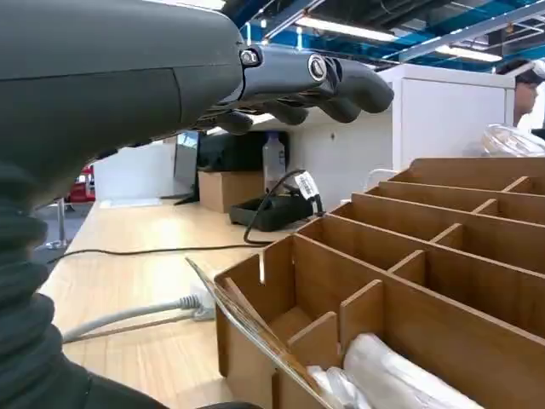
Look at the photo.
**Question:** Which has the larger distance to the camera, the spot at pixel (244, 388) or the spot at pixel (415, 197)?
**Answer:** The spot at pixel (415, 197).

**Question:** How far is the spot at pixel (339, 365) from where the picture was taken in mm?
**Answer:** Around 148 millimetres.

**Question:** For the spot at pixel (241, 361) and the spot at pixel (467, 382), how much farther from the camera is the first in mm?
**Answer:** Around 83 millimetres.

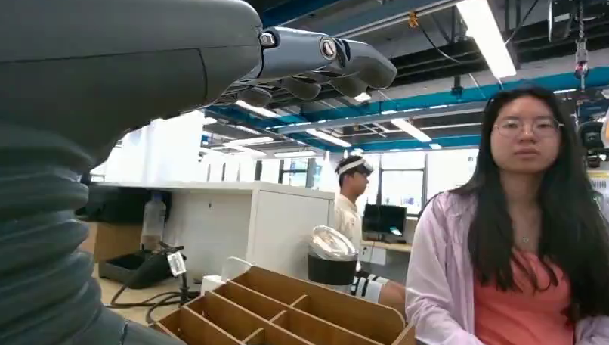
**Question:** Which has the larger distance to the camera, the spot at pixel (203, 302) or the spot at pixel (339, 271)?
**Answer:** The spot at pixel (339, 271).

**Question:** How far is the spot at pixel (223, 312) from where the picture was taken in mm?
**Answer:** Around 308 millimetres.

